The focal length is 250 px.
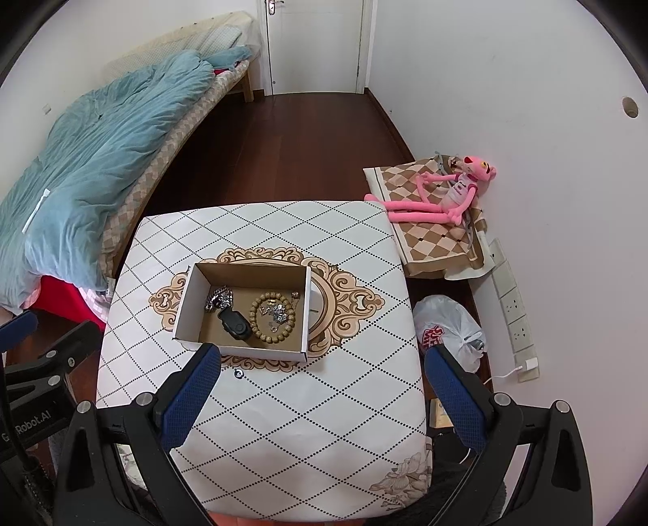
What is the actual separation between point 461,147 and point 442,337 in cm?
70.0

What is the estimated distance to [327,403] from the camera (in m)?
0.314

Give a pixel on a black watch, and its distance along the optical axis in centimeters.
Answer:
(235, 324), 31.3 centimeters

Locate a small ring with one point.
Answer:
(238, 372)

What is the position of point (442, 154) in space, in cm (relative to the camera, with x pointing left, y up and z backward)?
(-48.1, 48.0, -83.1)

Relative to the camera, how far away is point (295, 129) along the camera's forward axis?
1.492 meters

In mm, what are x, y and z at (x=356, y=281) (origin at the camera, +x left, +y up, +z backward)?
(-56, -10, -410)

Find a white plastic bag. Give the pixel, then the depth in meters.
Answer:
[450, 328], 0.654 meters

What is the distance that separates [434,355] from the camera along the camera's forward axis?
3.94 inches

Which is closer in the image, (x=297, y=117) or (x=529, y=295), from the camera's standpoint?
(x=529, y=295)

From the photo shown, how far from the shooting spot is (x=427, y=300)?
0.788m

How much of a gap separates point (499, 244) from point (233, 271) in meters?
0.737

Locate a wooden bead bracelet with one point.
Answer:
(284, 332)

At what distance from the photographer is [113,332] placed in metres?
0.343

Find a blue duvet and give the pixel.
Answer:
(93, 154)

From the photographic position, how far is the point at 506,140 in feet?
1.654

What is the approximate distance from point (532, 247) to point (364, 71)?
2154 millimetres

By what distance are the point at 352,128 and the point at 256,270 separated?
1.578 m

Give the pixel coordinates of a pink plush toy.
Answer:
(442, 198)

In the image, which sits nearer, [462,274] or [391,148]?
[462,274]

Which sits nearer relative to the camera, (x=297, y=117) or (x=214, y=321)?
(x=214, y=321)

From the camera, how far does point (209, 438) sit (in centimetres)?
27.7

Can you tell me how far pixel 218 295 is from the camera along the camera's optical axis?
38.5 centimetres
